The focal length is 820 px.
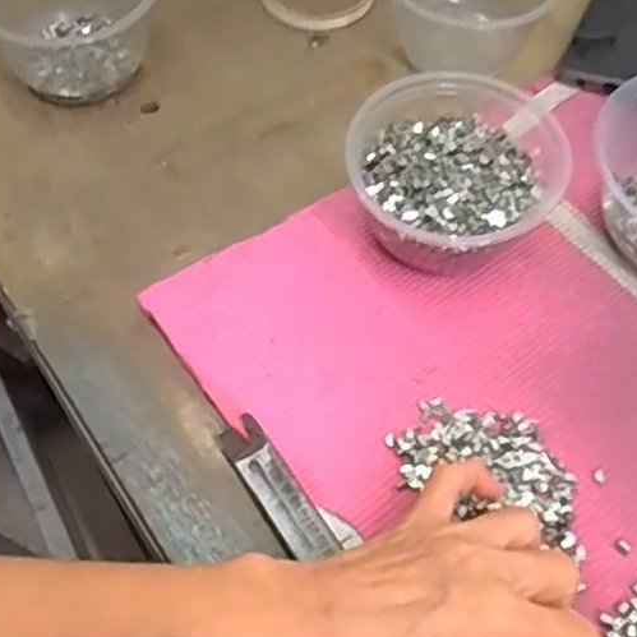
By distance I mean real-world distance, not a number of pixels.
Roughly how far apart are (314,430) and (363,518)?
0.164ft

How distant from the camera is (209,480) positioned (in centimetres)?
39.5

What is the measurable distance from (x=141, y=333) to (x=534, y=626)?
0.822 ft

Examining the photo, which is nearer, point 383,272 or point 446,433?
point 446,433

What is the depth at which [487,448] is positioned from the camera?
39.3 cm

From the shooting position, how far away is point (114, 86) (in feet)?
1.741

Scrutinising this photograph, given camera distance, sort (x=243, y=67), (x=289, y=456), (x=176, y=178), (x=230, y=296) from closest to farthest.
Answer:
(x=289, y=456) < (x=230, y=296) < (x=176, y=178) < (x=243, y=67)

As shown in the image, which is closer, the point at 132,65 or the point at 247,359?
the point at 247,359

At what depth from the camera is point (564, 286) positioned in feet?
1.478

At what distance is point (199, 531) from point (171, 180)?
0.223 m

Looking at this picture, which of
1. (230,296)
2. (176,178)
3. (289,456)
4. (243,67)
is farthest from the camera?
(243,67)

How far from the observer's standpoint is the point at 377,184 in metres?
0.430

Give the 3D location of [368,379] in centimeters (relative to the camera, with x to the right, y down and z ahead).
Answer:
(2.5, 3.1, 41.7)

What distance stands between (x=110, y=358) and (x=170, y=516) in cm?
9.6

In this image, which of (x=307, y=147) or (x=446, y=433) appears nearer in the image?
(x=446, y=433)

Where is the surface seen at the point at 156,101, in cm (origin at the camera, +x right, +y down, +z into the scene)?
(-10.5, -14.1, 53.4)

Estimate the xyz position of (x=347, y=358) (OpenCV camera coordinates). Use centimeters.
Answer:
(1.5, 2.1, 42.4)

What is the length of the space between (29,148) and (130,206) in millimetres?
82

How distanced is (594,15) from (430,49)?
20.3 centimetres

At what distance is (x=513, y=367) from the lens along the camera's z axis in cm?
42.4

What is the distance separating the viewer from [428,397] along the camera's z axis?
41.1 cm

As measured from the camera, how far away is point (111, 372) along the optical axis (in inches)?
16.93

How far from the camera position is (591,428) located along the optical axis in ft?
1.333
